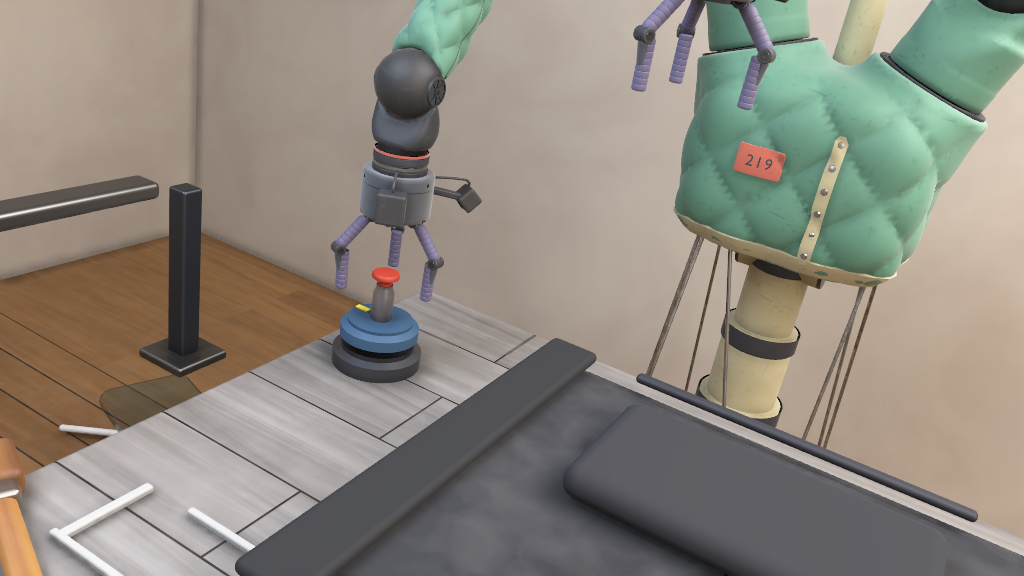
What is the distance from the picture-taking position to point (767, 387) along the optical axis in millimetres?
1404

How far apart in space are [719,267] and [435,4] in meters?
1.471

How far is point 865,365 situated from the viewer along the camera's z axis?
82.67 inches

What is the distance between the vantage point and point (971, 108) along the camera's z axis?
1.118m

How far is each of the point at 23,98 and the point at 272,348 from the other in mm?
1033

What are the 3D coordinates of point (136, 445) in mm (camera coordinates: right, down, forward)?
(-370, 155, 833)

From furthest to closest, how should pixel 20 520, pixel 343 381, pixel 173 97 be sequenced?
1. pixel 173 97
2. pixel 343 381
3. pixel 20 520

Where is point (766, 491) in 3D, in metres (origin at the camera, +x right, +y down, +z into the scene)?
(0.188, 0.150, 0.625)

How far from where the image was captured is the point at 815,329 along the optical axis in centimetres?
213.8

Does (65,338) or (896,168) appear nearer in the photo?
(896,168)

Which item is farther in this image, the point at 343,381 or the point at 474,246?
the point at 474,246

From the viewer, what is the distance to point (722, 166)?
1207 millimetres

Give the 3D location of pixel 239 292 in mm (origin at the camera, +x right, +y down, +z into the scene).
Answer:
(-907, 15, 2813)

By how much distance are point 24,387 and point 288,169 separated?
110.8cm

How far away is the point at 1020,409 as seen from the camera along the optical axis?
6.398 feet

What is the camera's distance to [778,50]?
1.181 meters

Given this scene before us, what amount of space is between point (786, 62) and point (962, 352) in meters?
1.147

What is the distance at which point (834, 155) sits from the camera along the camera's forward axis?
1.125 metres

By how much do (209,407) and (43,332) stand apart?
5.842 ft

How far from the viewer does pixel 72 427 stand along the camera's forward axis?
1979 millimetres

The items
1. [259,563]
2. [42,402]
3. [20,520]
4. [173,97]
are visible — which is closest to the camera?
[259,563]

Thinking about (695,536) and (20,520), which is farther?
(20,520)

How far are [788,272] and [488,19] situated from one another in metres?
1.360
